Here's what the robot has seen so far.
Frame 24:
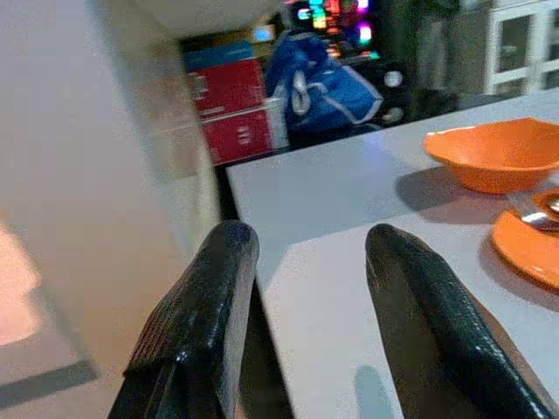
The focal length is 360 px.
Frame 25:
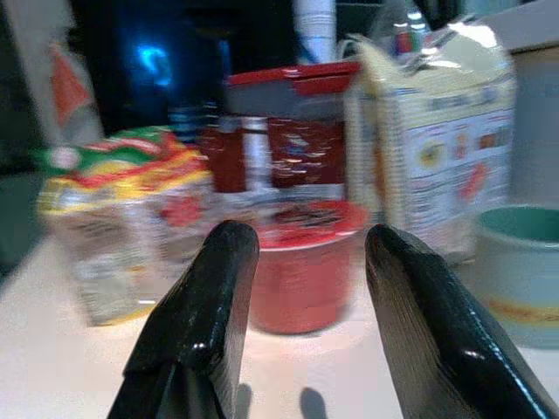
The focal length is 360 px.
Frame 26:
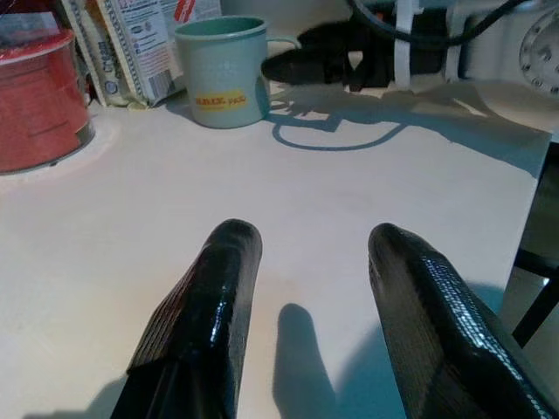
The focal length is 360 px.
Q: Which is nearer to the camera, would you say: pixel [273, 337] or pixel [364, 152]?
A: pixel [273, 337]
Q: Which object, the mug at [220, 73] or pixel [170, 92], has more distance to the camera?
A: pixel [170, 92]
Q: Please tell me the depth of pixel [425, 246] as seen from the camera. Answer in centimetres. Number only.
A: 8.0
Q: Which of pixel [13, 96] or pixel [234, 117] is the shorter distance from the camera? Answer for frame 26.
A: pixel [13, 96]
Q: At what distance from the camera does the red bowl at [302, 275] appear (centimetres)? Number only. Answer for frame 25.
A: 26.3
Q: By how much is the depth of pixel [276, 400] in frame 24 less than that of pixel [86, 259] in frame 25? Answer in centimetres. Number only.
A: 4.1
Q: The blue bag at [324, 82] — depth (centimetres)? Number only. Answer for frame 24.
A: 87.7
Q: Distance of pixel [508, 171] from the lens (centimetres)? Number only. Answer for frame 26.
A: 25.5
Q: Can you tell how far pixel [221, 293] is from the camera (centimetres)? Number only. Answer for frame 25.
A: 6.6
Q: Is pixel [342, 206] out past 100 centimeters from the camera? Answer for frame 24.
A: No
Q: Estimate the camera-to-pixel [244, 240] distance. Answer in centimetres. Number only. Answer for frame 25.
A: 8.9
